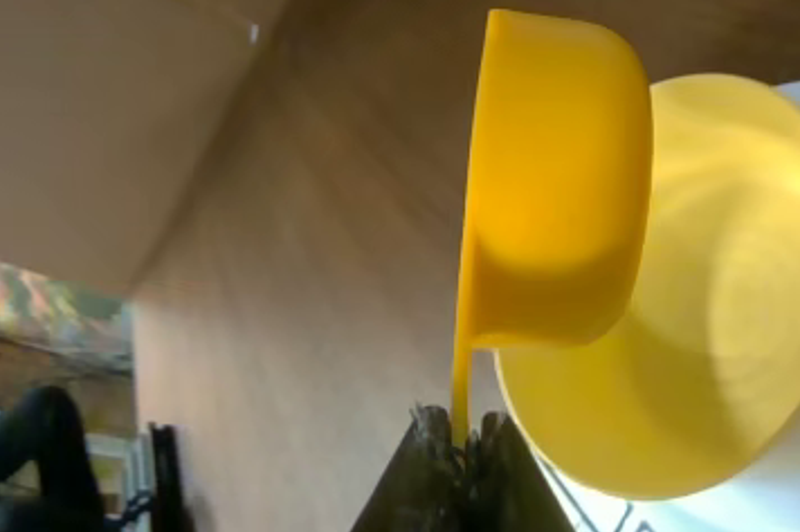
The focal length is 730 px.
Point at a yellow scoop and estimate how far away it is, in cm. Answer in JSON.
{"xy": [558, 182], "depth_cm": 11.6}
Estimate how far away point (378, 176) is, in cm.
53.6
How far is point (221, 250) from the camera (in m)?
0.75
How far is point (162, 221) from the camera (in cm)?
94.7
